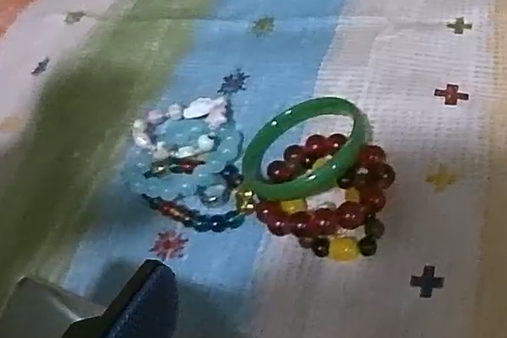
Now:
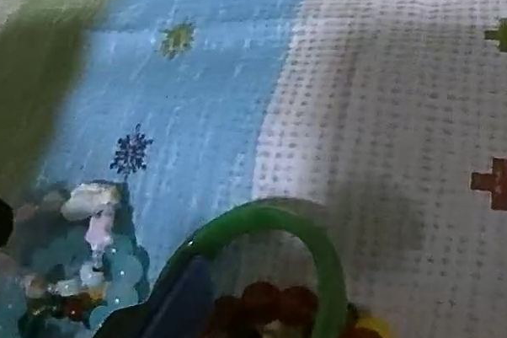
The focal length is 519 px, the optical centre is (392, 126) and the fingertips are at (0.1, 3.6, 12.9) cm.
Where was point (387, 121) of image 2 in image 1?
[391, 65]
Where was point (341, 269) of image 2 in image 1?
[363, 123]
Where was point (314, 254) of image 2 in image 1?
[351, 117]
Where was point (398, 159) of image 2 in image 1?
[396, 82]
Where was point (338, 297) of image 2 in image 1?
[360, 135]
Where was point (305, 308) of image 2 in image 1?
[341, 142]
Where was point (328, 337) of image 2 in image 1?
[351, 149]
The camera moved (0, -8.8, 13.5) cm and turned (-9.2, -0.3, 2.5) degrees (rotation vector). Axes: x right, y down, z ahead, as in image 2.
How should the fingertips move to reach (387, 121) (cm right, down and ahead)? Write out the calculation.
Match in image 1: (391, 65)
Lens distortion: small
Corrected for the turn = (391, 65) rotated by (9.2, 0.3, -2.5) degrees = (389, -22)
Parallax in y = -22 - 121 = -143 px
Pixels from centre = -22 - 126 = -148 px
Depth = (focal length × move down - pixels from centre × move ahead) / parallax = (519 × (-8.8) - (-148) × 13.5) / (-143) = (-4567.2 - (-1998)) / (-143) = -2569.2 / (-143) = 18.0 cm
Right of the camera = (x - centre x) × depth / focal length = (387 - 392) × 18.0 / 519 = -0.2 cm
Down from the camera = (y - centre y) × depth / focal length = (121 - 126) × 18.0 / 519 = -0.2 cm
Offset = (right, down, depth) - fingertips = (-0.2, -0.2, 18.0) - (0.1, 3.6, 12.9) = (-0.3, -3.8, 5.1) cm
Between the fingers? no
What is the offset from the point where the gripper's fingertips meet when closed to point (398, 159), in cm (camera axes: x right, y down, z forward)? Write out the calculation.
Match in image 1: (396, 82)
Lens distortion: small
Corrected for the turn = (396, 82) rotated by (9.2, 0.3, -2.5) degrees = (395, -4)
Parallax in y = -4 - 159 = -163 px
Pixels from centre = -4 - 126 = -130 px
Depth = (focal length × move down - pixels from centre × move ahead) / parallax = (519 × (-8.8) - (-130) × 13.5) / (-163) = (-4567.2 - (-1755)) / (-163) = -2812.2 / (-163) = 17.3 cm
Right of the camera = (x - centre x) × depth / focal length = (398 - 392) × 17.3 / 519 = 0.2 cm
Down from the camera = (y - centre y) × depth / focal length = (159 - 126) × 17.3 / 519 = 1.1 cm
Offset = (right, down, depth) - fingertips = (0.2, 1.1, 17.3) - (0.1, 3.6, 12.9) = (0.1, -2.5, 4.4) cm
Between the fingers? no
